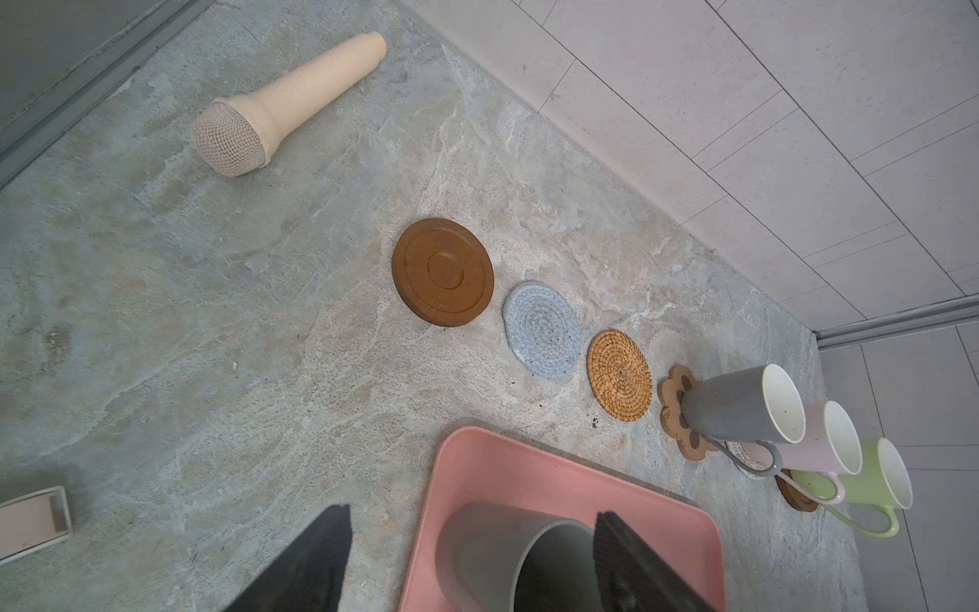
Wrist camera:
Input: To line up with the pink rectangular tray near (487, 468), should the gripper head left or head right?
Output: right
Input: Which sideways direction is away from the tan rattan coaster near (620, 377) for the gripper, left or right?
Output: left
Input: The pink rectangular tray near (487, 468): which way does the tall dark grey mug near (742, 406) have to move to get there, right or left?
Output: left
